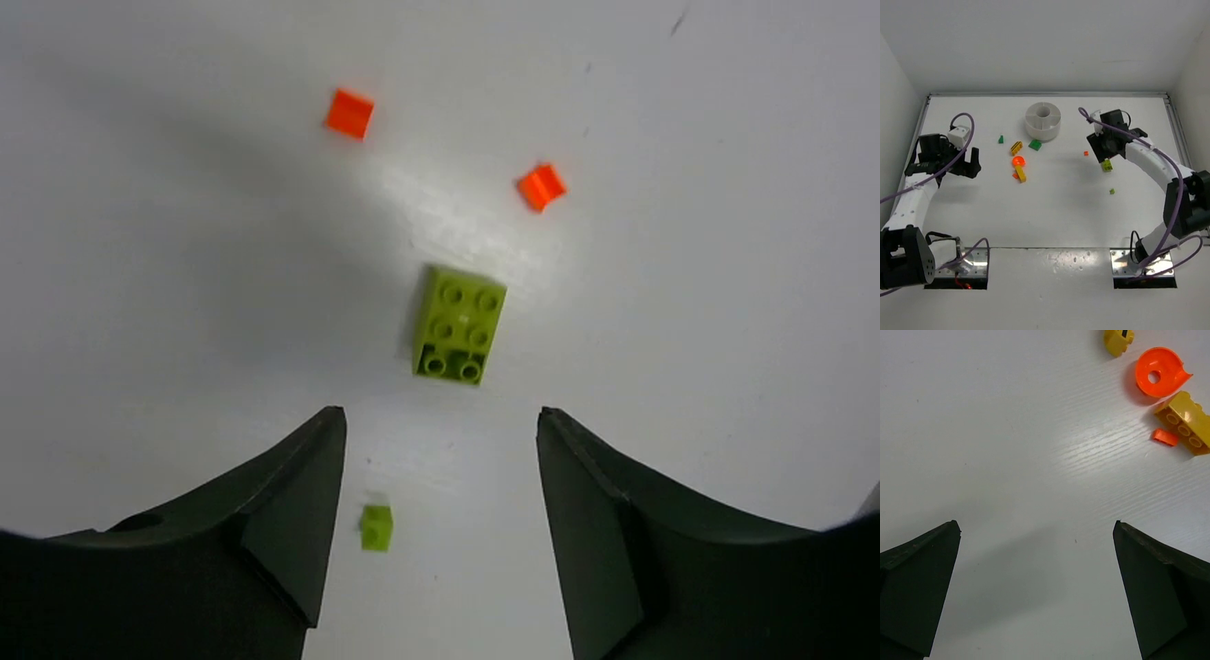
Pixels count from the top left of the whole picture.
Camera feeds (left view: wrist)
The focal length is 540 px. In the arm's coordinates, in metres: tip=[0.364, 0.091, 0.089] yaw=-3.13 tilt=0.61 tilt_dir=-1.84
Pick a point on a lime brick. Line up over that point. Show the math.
Lime brick: at (461, 323)
Where the gripper would land: (397, 323)
Gap right in the picture ~ 0.026 m
Gap up in the picture ~ 0.003 m
Picture right, in the arm's axes = (cos(yaw), sin(yaw)) = (cos(-3.13), sin(-3.13)) = (-1.000, -0.012)
Picture up, in the arm's axes = (-sin(yaw), cos(yaw)) = (0.012, -1.000)
Move = gap right * picture right + gap up * picture up = 0.026 * (-1.000, -0.012) + 0.003 * (0.012, -1.000) = (-0.026, -0.003) m
New position = tip + move = (0.364, 0.091) + (-0.026, -0.003) = (0.338, 0.088) m
Length of the move = sqrt((-0.026)**2 + (-0.003)**2) = 0.026 m
Already lined up (within 0.02 m)? 0.026 >= 0.02, so no
